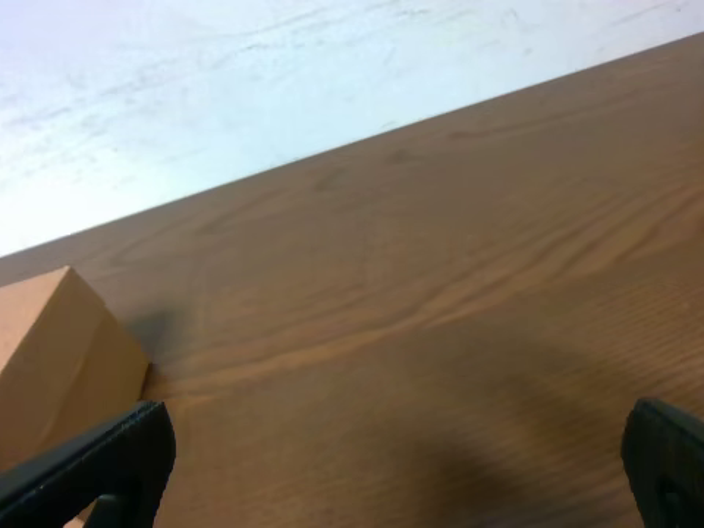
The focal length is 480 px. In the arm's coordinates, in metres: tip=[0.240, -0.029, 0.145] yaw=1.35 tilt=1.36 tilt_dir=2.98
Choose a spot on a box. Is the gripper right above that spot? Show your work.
Box: at (38, 364)
Going straight down, the gripper lands: below the image
Error right in the image ≈ -0.224 m
Error up in the image ≈ 0.119 m
Image right, in the arm's axes = (cos(yaw), sin(yaw)) = (cos(1.35), sin(1.35)) = (0.219, 0.976)
Image up, in the arm's axes = (-sin(yaw), cos(yaw)) = (-0.976, 0.219)
Move = error right × image right + error up × image up = -0.224 × (0.219, 0.976) + 0.119 × (-0.976, 0.219) = (-0.165, -0.193) m
Goal = tip + move = (0.240, -0.029) + (-0.165, -0.193) = (0.075, -0.222) m
Distance to move = √((-0.165)² + (-0.193)²) = 0.254 m
Lined up (within 0.02 m)? 0.254 ≥ 0.02, so no
